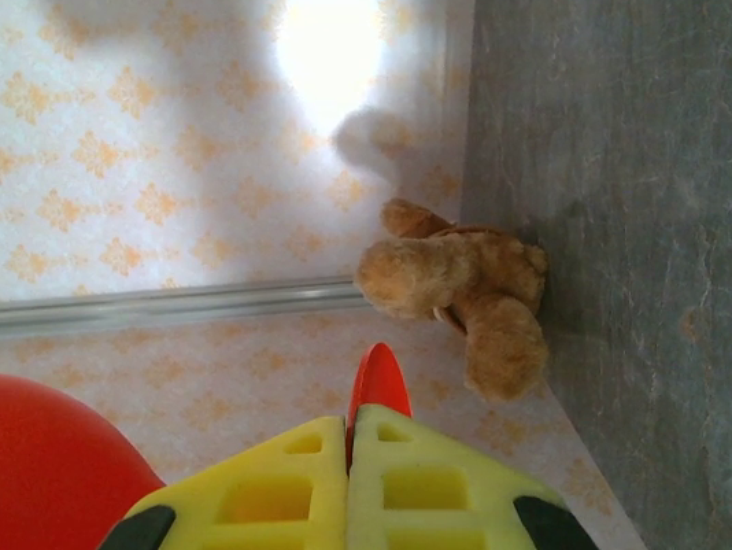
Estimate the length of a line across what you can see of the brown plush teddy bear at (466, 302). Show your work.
Physical size: about 14.9 cm
Opposite edges: (361, 257), (542, 336)
Size in pixels = sqrt((542 - 361)^2 + (336 - 257)^2) = 197 px
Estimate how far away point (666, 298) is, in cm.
32.3
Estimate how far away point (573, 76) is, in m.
0.41
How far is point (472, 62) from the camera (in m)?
0.65
